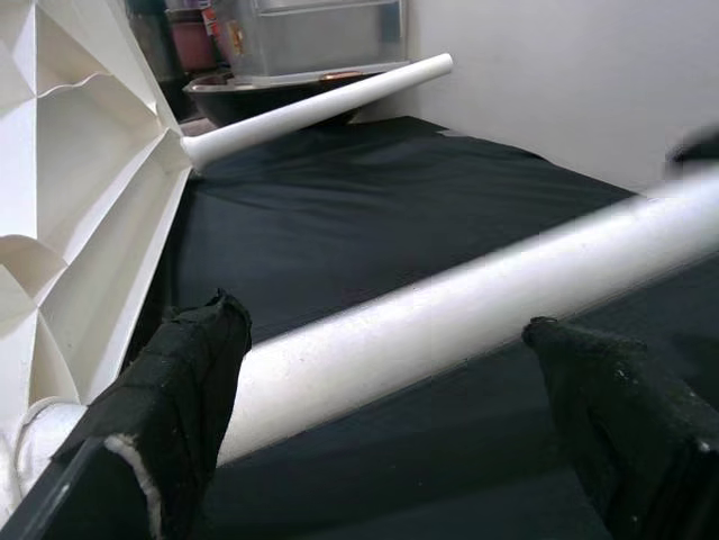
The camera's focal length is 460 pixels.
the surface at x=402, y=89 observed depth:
665mm
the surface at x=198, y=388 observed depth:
72mm
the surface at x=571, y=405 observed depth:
85mm
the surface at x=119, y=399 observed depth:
63mm
